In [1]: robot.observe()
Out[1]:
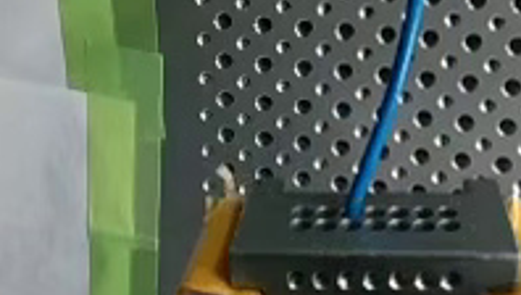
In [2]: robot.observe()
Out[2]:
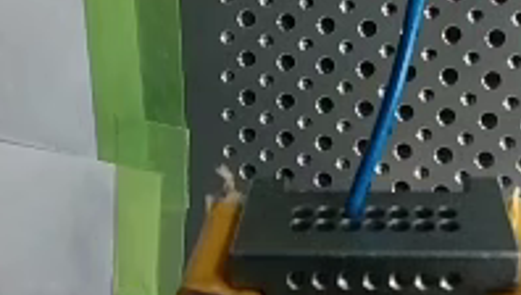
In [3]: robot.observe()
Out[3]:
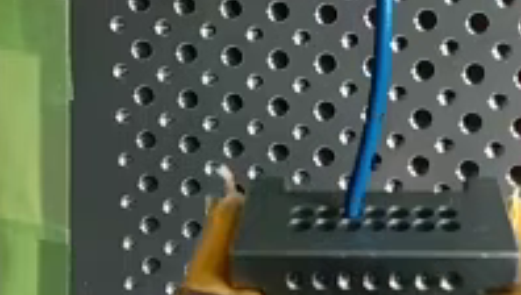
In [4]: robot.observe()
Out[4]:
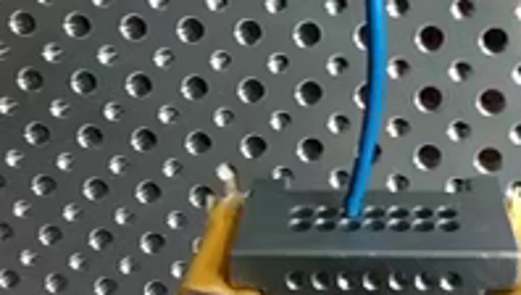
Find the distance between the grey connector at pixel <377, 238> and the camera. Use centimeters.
approximately 11.2 cm

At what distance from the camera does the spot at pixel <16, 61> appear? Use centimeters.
approximately 29.1 cm

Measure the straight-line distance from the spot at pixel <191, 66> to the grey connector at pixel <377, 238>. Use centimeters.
approximately 17.0 cm

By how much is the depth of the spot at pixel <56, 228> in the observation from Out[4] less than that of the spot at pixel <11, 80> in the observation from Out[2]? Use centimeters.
12.6 cm

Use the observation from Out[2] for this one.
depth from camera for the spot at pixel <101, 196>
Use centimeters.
approximately 44.7 cm

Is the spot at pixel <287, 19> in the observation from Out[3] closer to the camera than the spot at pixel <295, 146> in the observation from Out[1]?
yep

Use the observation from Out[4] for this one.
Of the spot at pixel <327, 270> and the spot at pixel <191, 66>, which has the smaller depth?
the spot at pixel <327, 270>

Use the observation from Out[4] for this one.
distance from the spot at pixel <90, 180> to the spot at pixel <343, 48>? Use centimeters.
approximately 10.7 cm

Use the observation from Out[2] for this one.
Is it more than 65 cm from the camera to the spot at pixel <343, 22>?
nope

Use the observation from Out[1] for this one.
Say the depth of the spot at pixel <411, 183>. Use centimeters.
approximately 39.1 cm

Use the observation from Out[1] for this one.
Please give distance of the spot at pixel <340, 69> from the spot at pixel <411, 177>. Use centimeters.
approximately 6.5 cm

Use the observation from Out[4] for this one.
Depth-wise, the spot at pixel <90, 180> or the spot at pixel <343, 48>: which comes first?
the spot at pixel <343, 48>

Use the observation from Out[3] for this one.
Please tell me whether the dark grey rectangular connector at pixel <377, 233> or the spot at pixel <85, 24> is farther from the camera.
the spot at pixel <85, 24>

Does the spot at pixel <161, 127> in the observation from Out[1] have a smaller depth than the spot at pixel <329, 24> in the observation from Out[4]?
nope

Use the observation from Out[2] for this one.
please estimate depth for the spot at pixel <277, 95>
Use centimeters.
approximately 39.4 cm

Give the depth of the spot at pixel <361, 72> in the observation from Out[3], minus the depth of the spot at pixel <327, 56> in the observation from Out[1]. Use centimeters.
-6.2 cm

